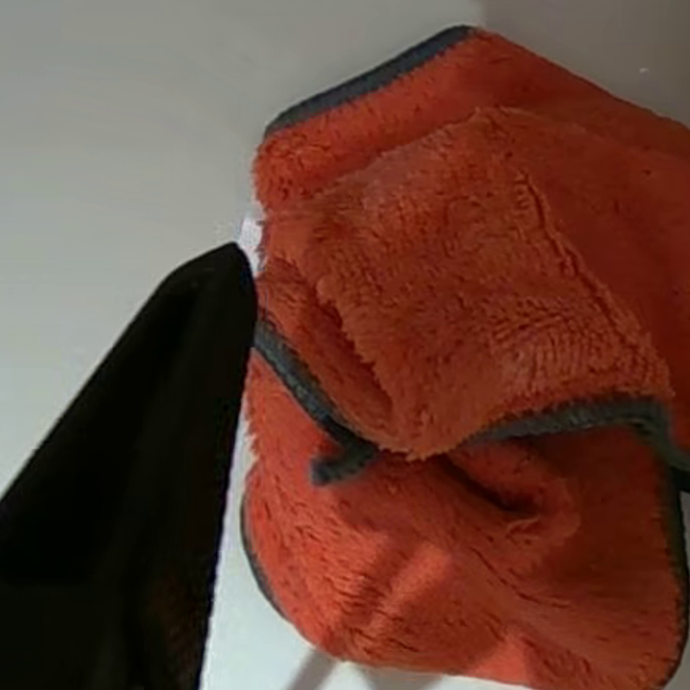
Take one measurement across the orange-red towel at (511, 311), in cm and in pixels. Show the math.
Physical size: about 13.3 cm
Endpoints: (499, 679), (521, 48)
Apparent size = sqrt((521 - 499)^2 + (679 - 48)^2) = 631 px
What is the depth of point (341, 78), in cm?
24.5
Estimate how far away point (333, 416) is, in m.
0.182
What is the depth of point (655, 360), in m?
0.168
